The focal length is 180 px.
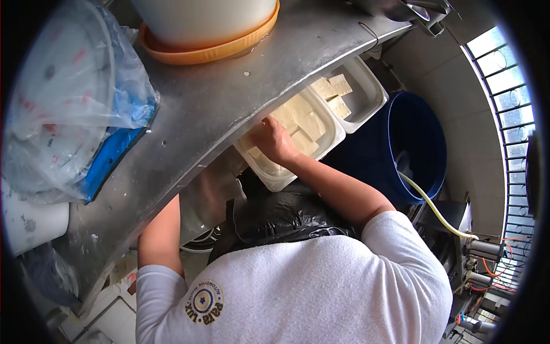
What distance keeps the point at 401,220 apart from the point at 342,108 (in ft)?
1.472

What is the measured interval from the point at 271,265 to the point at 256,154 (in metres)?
0.350

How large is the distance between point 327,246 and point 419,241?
0.528 ft

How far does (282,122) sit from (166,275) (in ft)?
1.593

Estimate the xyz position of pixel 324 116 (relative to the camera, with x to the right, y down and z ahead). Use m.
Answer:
(0.167, -0.185, 0.517)

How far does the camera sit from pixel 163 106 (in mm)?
119

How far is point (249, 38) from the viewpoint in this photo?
0.113 metres

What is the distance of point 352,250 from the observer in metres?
0.200

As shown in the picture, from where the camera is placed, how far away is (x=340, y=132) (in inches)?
19.98

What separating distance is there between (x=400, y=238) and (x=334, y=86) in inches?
21.77

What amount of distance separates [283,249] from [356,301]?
12.6 centimetres

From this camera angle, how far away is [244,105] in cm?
12.9

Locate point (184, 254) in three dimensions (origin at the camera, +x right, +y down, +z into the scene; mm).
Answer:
(-791, 726, 1365)

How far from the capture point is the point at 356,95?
0.597 meters

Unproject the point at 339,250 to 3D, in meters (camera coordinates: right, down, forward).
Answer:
(0.089, 0.098, 0.203)

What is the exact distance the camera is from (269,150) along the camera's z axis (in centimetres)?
43.3

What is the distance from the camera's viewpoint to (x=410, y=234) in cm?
21.2

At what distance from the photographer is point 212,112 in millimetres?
125
